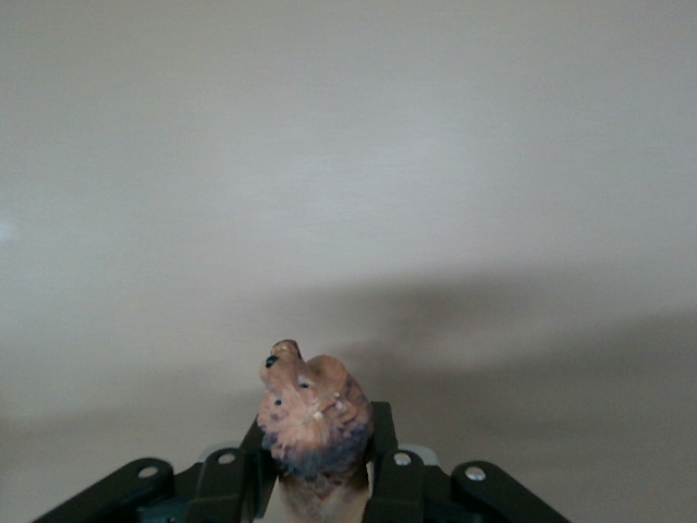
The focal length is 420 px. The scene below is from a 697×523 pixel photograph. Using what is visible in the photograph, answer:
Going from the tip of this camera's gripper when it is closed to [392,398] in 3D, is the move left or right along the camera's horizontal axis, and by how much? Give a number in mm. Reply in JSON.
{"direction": "right", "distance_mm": 34}

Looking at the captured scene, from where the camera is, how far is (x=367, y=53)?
232 mm

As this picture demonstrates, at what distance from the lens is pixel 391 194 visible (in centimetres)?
23.6

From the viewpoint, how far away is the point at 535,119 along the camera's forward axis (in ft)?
0.739

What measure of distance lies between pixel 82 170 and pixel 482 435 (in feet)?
0.936

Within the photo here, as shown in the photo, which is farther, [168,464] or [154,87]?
[154,87]

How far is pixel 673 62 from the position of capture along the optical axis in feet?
0.709

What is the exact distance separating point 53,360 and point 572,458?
31.9 cm

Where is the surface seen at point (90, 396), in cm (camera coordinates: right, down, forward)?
(-16.5, 8.2, 26.5)

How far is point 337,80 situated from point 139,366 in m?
0.208

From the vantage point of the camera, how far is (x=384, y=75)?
23.2cm

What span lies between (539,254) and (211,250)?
7.35 inches

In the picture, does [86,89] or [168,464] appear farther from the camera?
[86,89]

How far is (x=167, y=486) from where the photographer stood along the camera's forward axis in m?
0.108

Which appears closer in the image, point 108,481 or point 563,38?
point 108,481

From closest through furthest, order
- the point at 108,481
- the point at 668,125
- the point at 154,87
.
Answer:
the point at 108,481 < the point at 668,125 < the point at 154,87

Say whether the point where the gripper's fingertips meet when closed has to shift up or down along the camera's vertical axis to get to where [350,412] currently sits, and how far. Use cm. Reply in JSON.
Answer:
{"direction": "up", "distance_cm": 2.1}

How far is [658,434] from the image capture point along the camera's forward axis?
0.756ft

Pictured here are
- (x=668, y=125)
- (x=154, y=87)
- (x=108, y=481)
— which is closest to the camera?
(x=108, y=481)

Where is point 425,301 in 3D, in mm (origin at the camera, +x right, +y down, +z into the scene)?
(41, 20, 239)

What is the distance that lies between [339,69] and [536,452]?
243 millimetres

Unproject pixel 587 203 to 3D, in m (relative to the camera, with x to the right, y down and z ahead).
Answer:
(0.127, -0.034, 0.225)

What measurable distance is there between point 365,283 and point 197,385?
0.121 m

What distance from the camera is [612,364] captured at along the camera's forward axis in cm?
23.0

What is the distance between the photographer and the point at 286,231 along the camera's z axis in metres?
0.244

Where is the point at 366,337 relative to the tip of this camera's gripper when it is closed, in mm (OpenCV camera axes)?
(19, -21, 79)

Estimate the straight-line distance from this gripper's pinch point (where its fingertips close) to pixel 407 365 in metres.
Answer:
0.089
